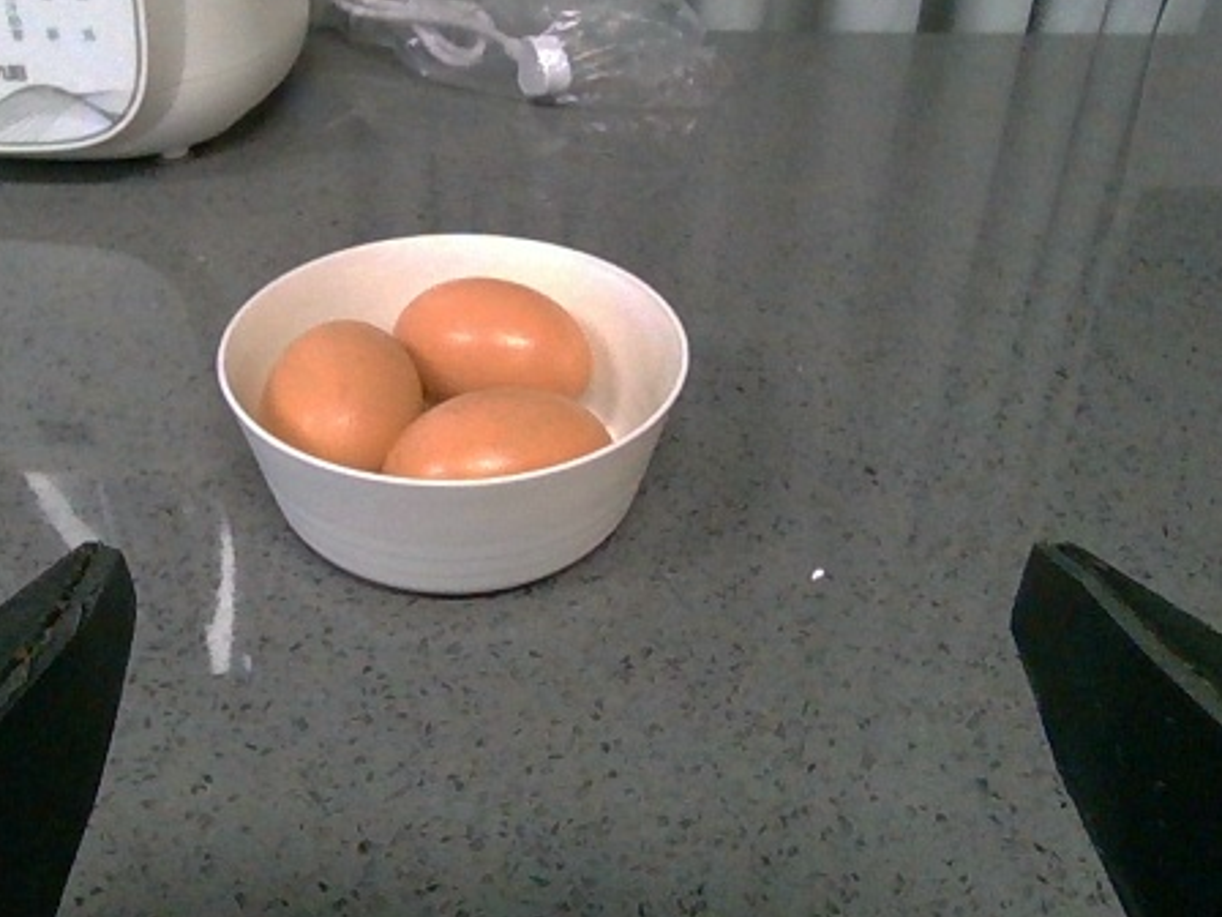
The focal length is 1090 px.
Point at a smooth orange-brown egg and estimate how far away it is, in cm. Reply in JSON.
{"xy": [478, 331], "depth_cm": 29.9}
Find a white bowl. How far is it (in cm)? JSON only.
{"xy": [429, 536], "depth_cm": 24.2}
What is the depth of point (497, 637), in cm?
25.4
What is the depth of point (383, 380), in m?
0.28
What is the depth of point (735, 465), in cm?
31.0
